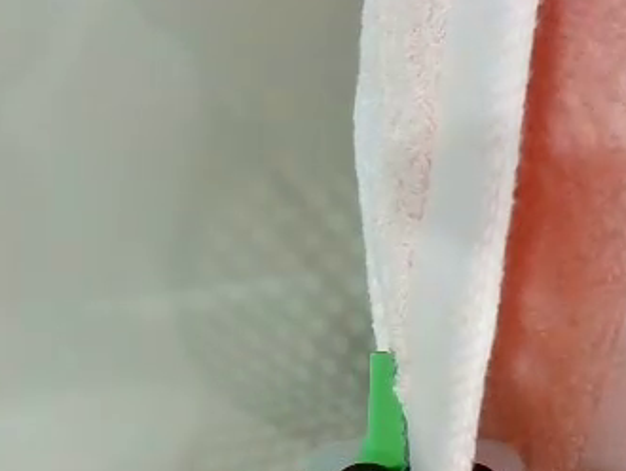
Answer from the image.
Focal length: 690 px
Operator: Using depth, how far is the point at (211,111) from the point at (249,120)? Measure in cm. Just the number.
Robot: 2.7
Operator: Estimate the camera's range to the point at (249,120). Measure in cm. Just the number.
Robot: 47.1
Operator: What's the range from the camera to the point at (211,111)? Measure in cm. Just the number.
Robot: 46.7
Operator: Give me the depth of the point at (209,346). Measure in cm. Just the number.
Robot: 51.9
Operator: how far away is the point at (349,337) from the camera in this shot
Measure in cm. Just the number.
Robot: 52.6
